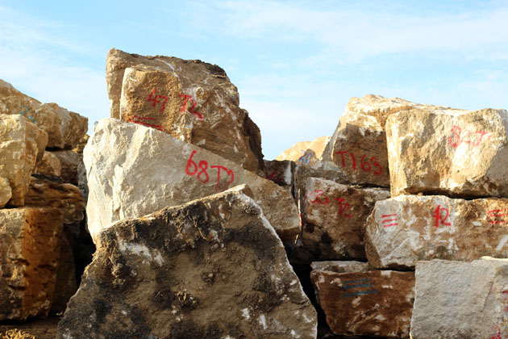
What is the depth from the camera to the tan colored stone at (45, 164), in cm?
501.6
